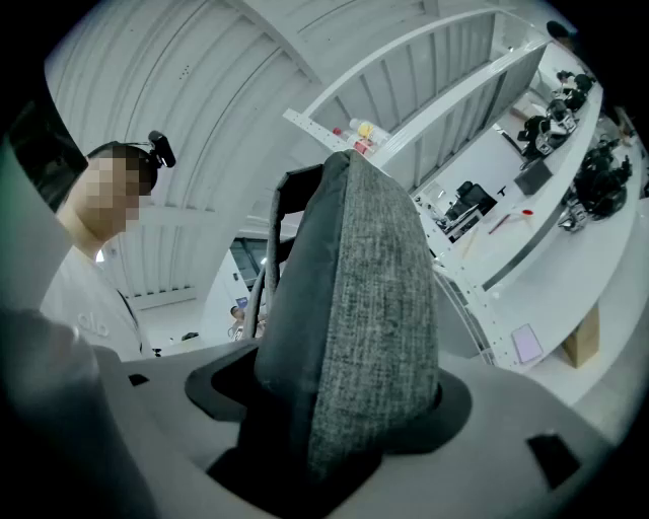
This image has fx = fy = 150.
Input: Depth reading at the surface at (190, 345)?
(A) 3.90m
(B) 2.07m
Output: (B) 2.07m
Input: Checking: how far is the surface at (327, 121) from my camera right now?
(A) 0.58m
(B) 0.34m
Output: (A) 0.58m
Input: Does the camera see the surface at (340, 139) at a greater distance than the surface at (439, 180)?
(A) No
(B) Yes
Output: (A) No
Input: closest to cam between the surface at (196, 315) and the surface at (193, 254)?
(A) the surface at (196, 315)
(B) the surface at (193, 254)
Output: (B) the surface at (193, 254)
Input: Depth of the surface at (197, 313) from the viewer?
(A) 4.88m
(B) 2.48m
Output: (B) 2.48m
